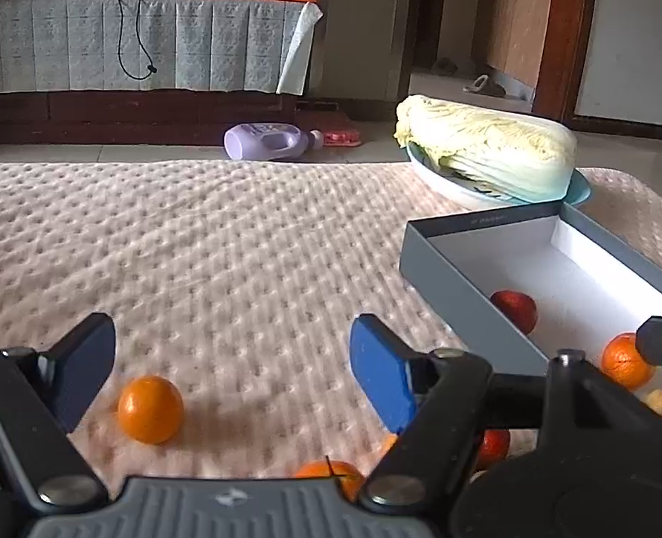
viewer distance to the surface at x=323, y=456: 27cm
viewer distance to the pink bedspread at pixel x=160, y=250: 40cm
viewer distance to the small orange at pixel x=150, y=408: 24cm
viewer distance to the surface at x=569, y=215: 47cm
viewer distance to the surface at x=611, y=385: 9cm
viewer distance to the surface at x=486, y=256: 44cm
